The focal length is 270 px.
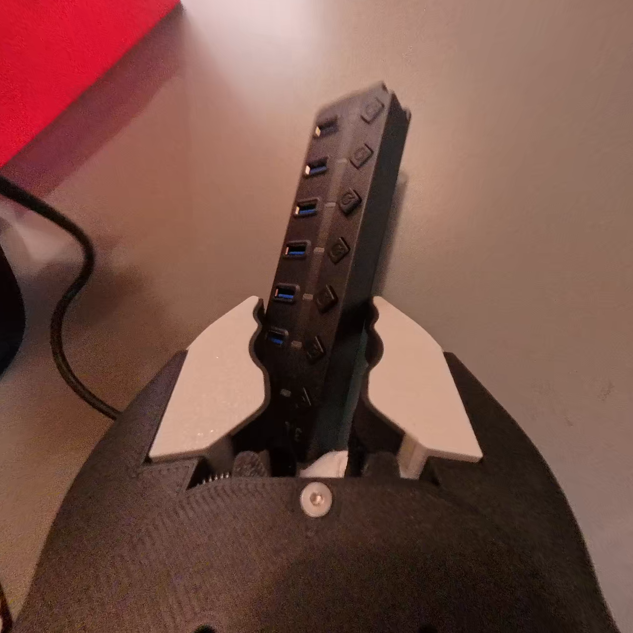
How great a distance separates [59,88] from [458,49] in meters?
0.308

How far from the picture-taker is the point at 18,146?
0.793ft

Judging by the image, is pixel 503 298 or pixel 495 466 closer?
pixel 495 466

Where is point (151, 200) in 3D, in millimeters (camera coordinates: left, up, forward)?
(123, 87, 199)

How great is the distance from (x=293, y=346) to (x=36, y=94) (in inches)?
12.20

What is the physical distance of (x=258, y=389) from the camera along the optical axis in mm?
77

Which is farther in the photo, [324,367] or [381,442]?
[324,367]

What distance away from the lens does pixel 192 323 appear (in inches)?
6.86

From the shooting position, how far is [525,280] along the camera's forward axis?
0.425 ft

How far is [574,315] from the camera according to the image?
0.401 feet

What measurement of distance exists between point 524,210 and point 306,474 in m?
0.161

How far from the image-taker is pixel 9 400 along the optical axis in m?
0.206

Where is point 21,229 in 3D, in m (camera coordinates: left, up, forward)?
(0.258, 0.076, 0.232)

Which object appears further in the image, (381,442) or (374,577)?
(381,442)

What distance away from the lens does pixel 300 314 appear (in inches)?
4.78

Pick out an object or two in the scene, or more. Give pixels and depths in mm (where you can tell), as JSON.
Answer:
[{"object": "cable", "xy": [58, 330]}, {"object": "red bin", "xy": [68, 51], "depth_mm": 208}, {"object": "long black hub", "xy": [328, 246], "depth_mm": 119}, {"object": "grey table", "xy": [497, 205], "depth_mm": 138}]

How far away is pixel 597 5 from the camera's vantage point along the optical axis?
0.138 m

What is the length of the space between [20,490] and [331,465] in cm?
24.4
